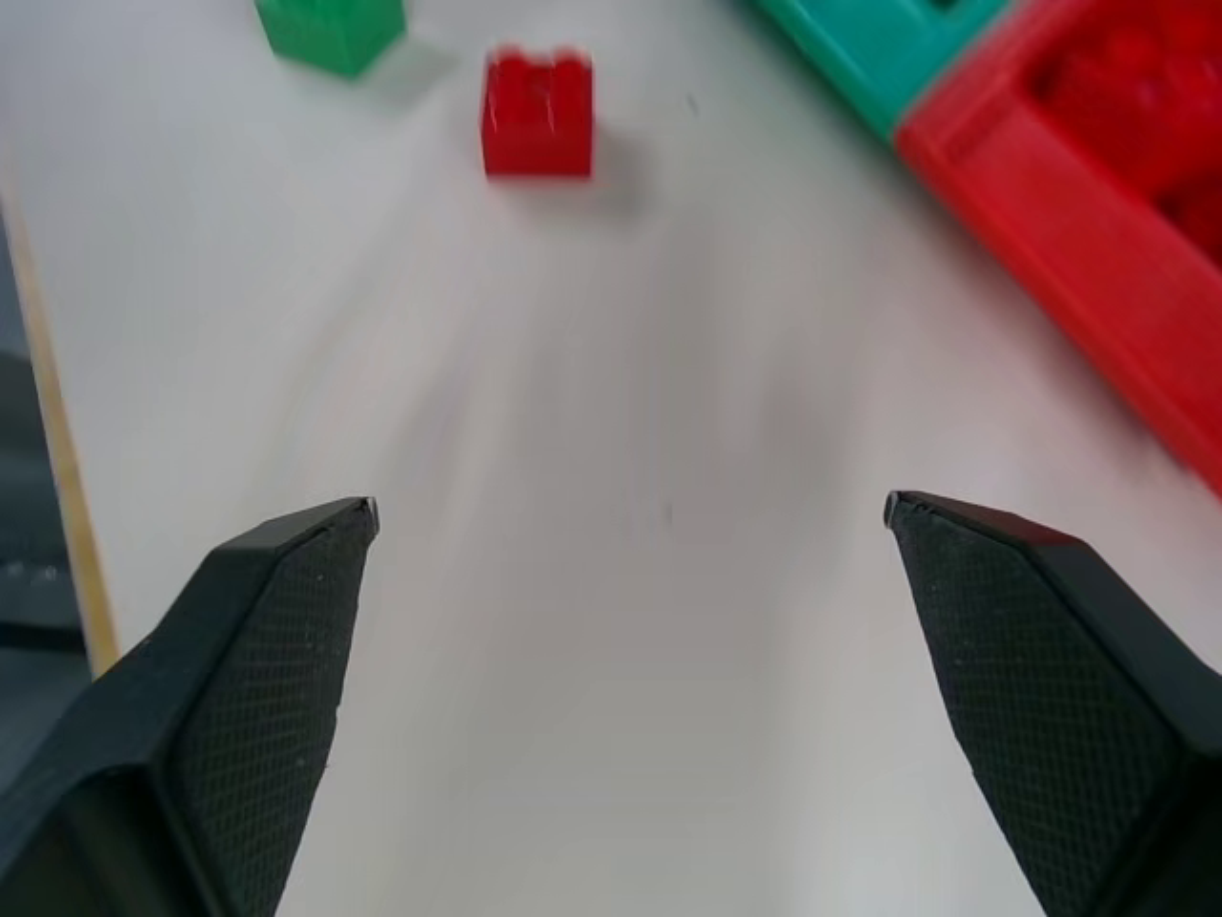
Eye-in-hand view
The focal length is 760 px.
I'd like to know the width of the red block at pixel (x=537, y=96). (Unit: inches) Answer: Something like 1.2 inches.
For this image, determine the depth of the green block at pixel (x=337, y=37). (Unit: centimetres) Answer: Looks like 22.7 centimetres.
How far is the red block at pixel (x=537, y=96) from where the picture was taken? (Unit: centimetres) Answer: The depth is 21.6 centimetres.
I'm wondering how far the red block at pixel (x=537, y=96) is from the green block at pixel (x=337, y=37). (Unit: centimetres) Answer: It comes to 6.8 centimetres.
